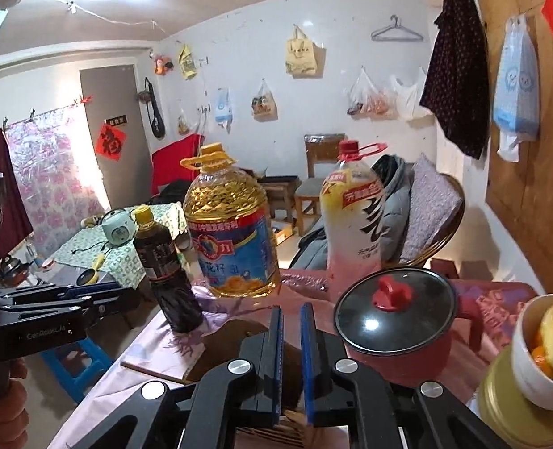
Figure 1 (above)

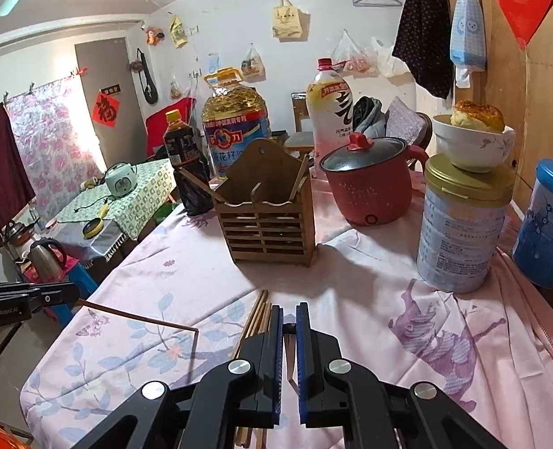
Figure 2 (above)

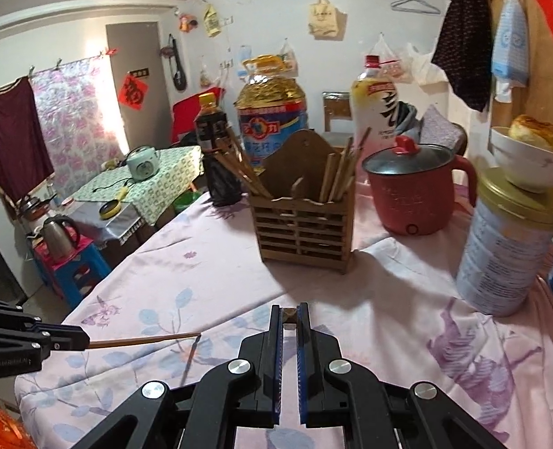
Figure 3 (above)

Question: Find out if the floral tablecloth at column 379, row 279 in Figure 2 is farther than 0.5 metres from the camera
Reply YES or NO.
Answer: NO

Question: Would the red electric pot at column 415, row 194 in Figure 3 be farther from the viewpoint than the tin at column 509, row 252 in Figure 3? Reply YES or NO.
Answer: YES

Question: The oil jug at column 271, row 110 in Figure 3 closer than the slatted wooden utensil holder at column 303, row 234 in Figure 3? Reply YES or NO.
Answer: NO

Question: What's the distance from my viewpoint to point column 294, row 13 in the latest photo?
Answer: 2.03 metres

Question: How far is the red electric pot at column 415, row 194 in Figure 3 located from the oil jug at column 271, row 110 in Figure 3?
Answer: 0.36 metres

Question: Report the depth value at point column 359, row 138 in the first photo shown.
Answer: 2.24 metres

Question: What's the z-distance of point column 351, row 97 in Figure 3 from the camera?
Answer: 0.53 metres

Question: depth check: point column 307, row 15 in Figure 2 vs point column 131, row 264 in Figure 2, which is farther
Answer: point column 307, row 15 in Figure 2

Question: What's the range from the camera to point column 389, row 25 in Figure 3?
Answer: 1.78 metres

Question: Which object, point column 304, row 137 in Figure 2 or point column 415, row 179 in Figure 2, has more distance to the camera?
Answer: point column 304, row 137 in Figure 2

